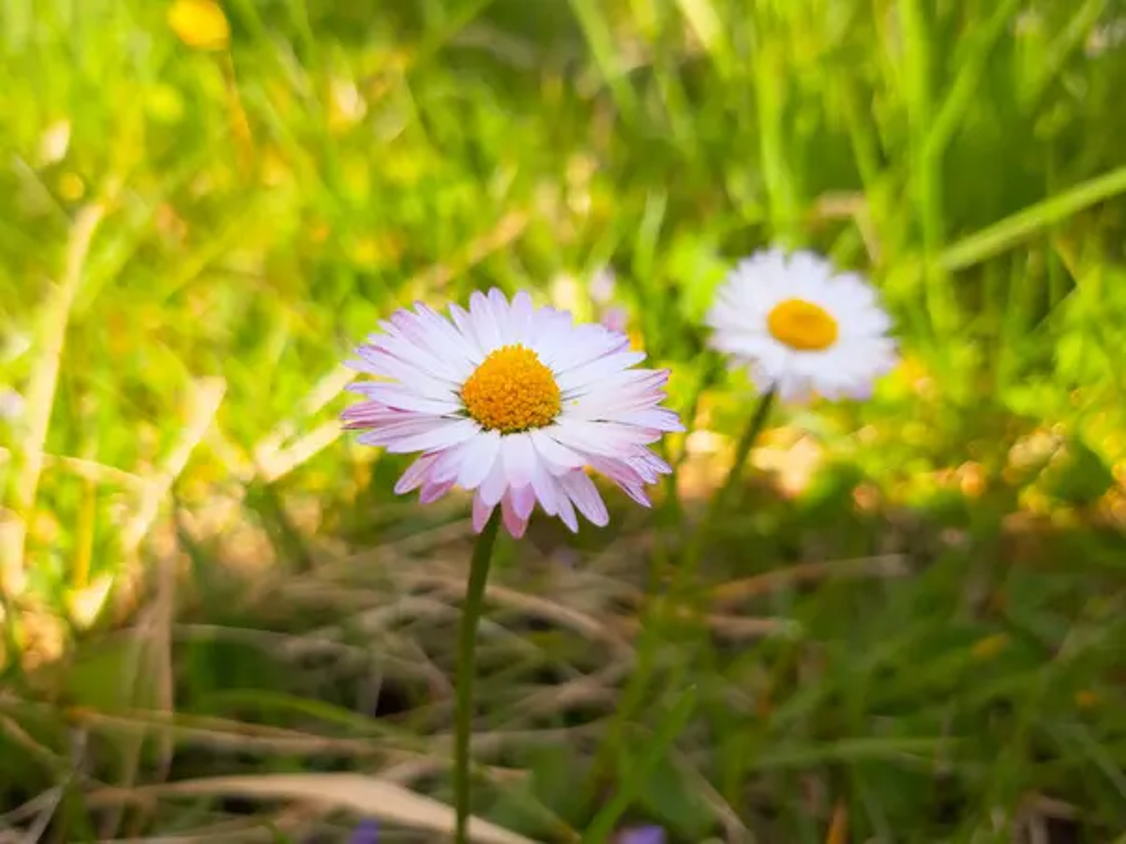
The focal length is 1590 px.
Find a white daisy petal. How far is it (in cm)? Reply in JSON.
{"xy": [436, 437], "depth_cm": 11.9}
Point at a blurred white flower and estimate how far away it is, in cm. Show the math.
Pixel: (802, 327)
Opposite edges: (719, 291), (894, 364)
Apparent size = sqrt((894 - 719)^2 + (364 - 291)^2) = 190 px
True size: about 2.1 cm
Depth = focal length * true size / apparent size = 1590 * 2.1 / 190 = 17.6 cm
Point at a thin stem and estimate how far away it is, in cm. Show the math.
Pixel: (725, 490)
Opposite edges: (674, 593), (774, 389)
Apparent size = sqrt((774 - 674)^2 + (593 - 389)^2) = 227 px
True size: about 2.3 cm
Depth = focal length * true size / apparent size = 1590 * 2.3 / 227 = 16.1 cm
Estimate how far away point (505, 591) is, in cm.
18.3
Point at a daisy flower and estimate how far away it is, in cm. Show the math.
Pixel: (513, 409)
Opposite edges: (351, 364), (682, 428)
Apparent size = sqrt((682 - 351)^2 + (428 - 364)^2) = 337 px
True size: about 2.6 cm
Depth = focal length * true size / apparent size = 1590 * 2.6 / 337 = 12.3 cm
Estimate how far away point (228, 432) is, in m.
0.201
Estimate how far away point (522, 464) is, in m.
0.118
